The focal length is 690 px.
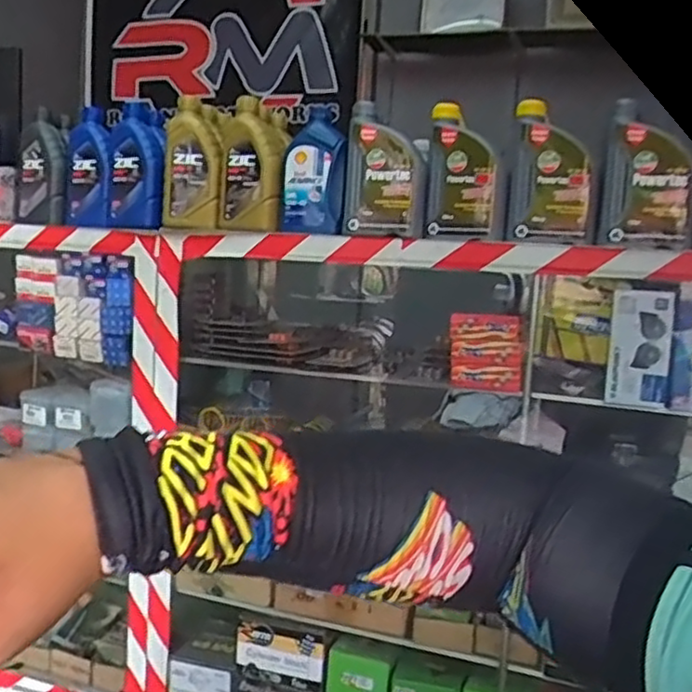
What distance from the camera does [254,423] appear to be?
1.360 metres

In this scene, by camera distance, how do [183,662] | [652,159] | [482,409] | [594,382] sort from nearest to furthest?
[652,159]
[594,382]
[183,662]
[482,409]

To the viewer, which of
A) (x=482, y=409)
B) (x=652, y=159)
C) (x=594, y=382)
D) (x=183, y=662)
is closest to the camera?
(x=652, y=159)

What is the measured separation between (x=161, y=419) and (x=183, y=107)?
0.599 m

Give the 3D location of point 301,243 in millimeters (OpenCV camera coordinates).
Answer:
(-76, -177, 1197)

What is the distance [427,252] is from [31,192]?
847mm

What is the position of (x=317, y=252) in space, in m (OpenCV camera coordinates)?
(-0.049, -0.163, 1.209)

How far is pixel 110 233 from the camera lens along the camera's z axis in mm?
1335

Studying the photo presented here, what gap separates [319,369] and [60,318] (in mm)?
558

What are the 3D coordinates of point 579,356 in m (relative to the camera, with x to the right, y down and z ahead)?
(0.807, 0.037, 2.393)

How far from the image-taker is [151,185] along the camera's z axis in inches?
51.49

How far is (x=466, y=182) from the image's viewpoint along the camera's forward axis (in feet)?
3.811

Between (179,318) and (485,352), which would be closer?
(485,352)

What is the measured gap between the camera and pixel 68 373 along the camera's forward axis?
260.2cm

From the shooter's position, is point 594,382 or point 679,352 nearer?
point 679,352

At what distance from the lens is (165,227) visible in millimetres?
1306

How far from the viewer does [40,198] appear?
1.425 metres

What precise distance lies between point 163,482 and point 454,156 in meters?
0.963

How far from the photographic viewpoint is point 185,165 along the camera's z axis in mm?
1287

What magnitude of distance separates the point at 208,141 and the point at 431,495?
1095mm

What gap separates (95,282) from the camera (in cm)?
136.8

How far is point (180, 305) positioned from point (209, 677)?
73.8 centimetres
